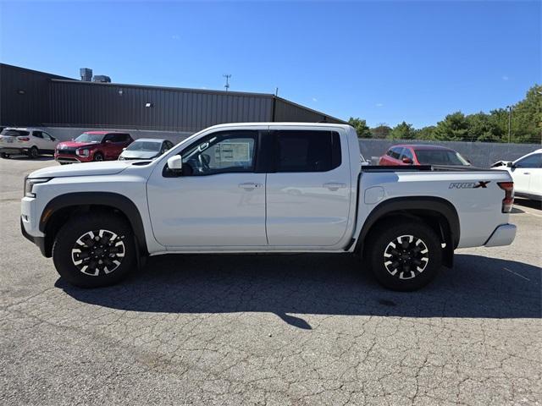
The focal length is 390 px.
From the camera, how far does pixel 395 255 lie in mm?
4465

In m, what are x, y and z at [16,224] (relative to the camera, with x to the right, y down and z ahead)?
(-4.78, 0.41, 7.35)

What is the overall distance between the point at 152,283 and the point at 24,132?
873 inches

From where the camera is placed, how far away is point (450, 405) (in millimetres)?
2600

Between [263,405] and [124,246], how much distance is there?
2551 millimetres

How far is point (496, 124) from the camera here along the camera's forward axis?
6419 cm

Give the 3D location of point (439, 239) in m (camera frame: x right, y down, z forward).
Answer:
(2.02, 0.44, 4.67)

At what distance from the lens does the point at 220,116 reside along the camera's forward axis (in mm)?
29531

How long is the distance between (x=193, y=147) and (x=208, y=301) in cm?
172

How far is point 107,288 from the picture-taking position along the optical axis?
443cm

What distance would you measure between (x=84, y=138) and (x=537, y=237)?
730 inches

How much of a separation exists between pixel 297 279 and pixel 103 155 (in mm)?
16128

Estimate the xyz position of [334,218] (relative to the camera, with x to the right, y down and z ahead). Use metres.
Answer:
(0.71, 0.18, 4.41)

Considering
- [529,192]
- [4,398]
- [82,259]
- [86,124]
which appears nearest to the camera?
[4,398]

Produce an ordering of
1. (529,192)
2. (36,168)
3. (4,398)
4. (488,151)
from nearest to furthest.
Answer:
1. (4,398)
2. (529,192)
3. (36,168)
4. (488,151)

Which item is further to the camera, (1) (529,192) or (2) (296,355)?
(1) (529,192)

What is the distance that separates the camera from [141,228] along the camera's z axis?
4344 millimetres

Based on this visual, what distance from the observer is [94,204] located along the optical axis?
4.28 meters

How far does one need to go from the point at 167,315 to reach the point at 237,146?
1.98 m

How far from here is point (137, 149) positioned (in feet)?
50.0

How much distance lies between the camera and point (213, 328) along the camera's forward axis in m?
3.59

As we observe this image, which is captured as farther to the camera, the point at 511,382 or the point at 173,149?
the point at 173,149

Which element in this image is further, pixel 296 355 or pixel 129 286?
pixel 129 286
